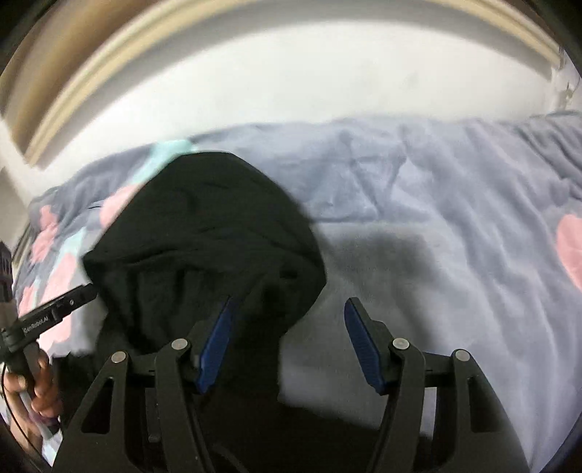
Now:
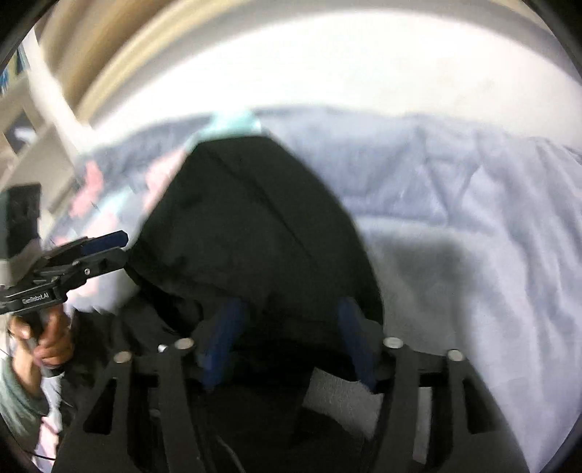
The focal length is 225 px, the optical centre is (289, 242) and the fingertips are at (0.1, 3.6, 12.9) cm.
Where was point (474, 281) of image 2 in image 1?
[412, 264]
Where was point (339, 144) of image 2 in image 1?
[269, 161]
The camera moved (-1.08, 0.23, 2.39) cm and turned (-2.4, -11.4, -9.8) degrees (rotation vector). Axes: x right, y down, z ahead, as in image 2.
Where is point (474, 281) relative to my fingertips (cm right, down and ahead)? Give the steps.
Match in image 1: (412, 264)
Lens distortion: too large to triangulate
Depth ≈ 14.3 cm
Right of the camera ≈ 16.0 cm
Down from the camera ≈ 3.4 cm
Offset = (right, down, depth) − fingertips = (16.0, 3.4, 14.3) − (0.1, 3.6, 12.9) = (15.9, -0.2, 1.4) cm
Is that point where the fingertips would close? no
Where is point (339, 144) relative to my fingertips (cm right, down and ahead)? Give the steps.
Match in image 1: (269, 161)
Lens distortion: too large to triangulate
Depth ≈ 23.3 cm
Right of the camera ≈ 5.6 cm
Down from the camera ≈ -11.0 cm
Offset = (right, down, depth) − fingertips = (5.6, -11.0, 23.3) − (0.1, 3.6, 12.9) = (5.5, -14.6, 10.4) cm
Is that point where the fingertips would close? no
